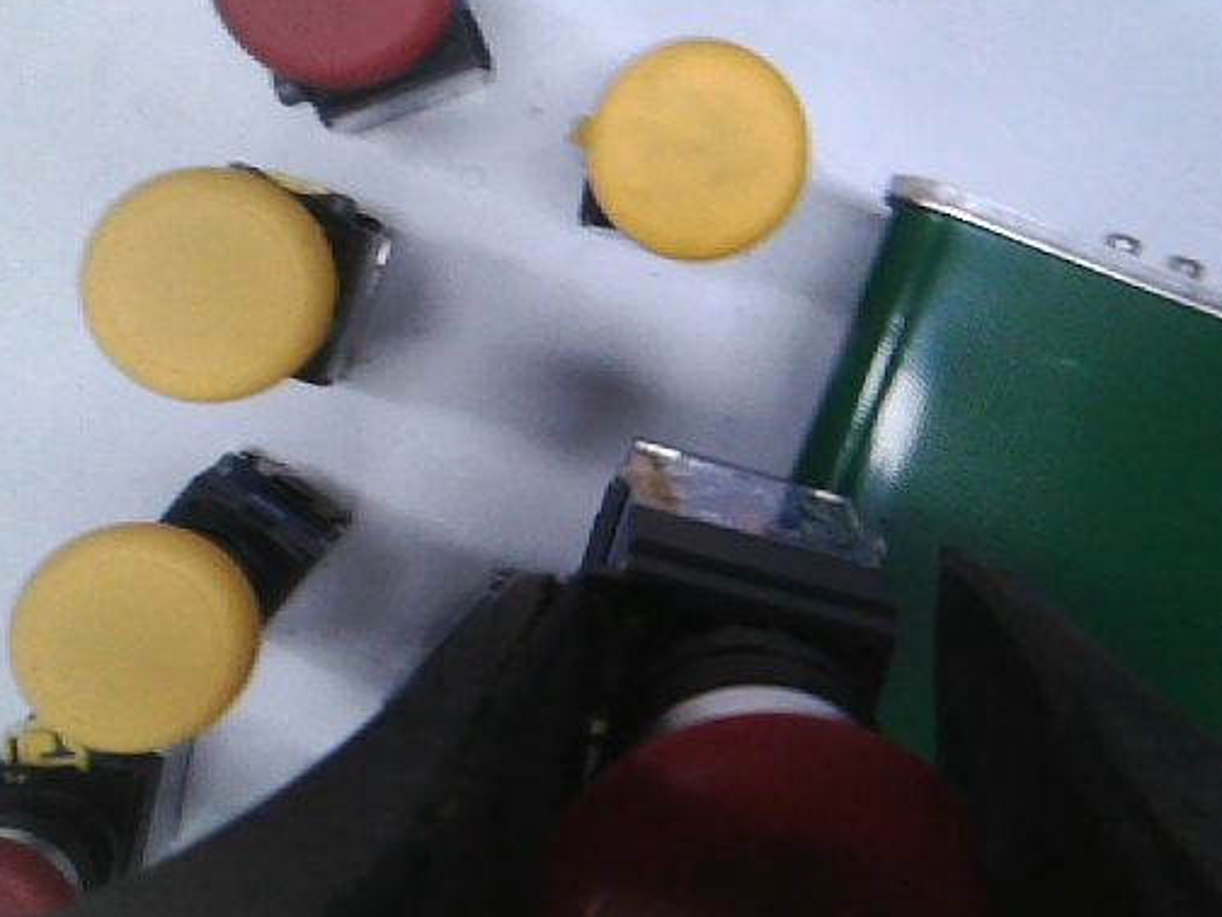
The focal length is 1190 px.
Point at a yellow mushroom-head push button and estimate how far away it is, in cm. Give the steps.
Location: (692, 137)
Endpoints: (585, 149), (808, 149)
Apparent size = 808 - 585 = 223 px
Real size ~ 3.8 cm
Distance = focal length * real size / apparent size = 1190 * 3.8 / 223 = 20.3 cm
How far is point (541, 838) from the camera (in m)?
0.107
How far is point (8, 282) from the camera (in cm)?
25.6
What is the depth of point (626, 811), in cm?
9.6
